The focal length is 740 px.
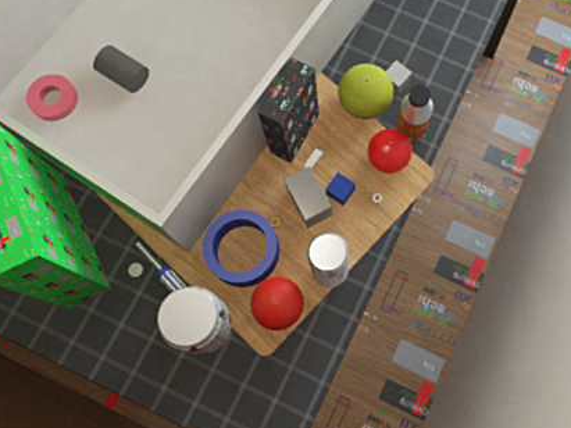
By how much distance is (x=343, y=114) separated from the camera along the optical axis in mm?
1141

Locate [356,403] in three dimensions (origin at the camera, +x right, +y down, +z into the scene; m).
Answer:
(0.174, 0.453, 1.815)

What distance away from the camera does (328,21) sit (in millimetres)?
1045

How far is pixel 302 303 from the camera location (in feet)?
3.388

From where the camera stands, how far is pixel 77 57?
47.06 inches

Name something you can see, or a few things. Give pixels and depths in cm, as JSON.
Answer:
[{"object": "screwdriver", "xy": [163, 271], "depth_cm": 108.9}, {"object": "box", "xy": [18, 214], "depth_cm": 86.8}, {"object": "bottle", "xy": [416, 113], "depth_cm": 101.3}]

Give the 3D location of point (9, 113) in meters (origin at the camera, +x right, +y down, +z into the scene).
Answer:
(-0.417, -0.157, 1.181)

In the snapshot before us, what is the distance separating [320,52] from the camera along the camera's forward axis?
109.6cm

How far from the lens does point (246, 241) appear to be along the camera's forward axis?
3.627ft

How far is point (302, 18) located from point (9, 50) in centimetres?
44.2

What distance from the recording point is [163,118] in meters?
1.159

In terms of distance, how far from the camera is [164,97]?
1167 mm
